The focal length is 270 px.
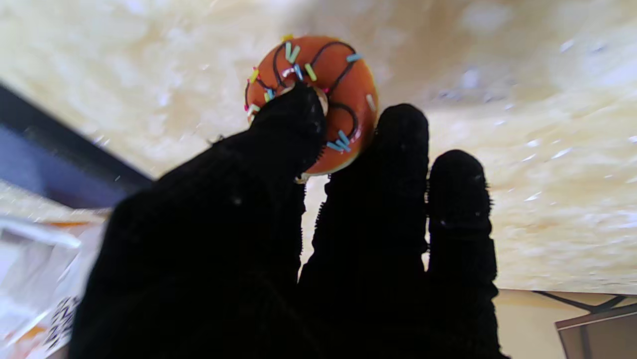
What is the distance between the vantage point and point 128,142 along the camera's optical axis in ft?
0.696

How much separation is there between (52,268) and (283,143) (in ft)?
1.173

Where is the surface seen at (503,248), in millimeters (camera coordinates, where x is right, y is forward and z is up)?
(200, 288, -69)

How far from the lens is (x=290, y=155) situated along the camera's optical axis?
0.238 ft

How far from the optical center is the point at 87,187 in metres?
0.246

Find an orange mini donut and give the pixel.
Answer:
(318,94)

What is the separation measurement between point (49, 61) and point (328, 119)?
0.171 metres

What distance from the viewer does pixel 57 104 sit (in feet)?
0.604

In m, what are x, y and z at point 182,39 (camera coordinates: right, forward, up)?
(-0.064, 0.129, 0.069)

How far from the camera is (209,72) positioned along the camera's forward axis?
144 millimetres

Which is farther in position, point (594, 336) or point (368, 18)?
point (594, 336)

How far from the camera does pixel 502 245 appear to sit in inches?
11.15

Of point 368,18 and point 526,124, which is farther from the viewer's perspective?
point 526,124

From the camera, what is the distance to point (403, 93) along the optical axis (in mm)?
138

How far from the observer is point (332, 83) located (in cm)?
9.6

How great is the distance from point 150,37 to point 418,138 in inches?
5.25

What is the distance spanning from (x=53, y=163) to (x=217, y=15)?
20.8 cm

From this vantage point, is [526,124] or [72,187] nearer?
[526,124]
